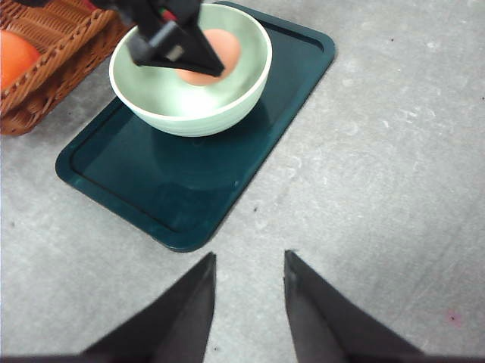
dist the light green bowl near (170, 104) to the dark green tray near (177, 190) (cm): 9
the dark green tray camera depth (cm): 29
